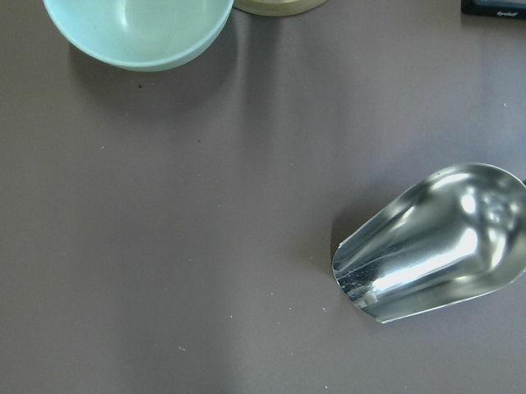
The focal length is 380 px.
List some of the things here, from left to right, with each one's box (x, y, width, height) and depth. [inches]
- light blue bowl: [44, 0, 189, 71]; 12.0 in
- metal scoop: [332, 164, 194, 159]; 11.6 in

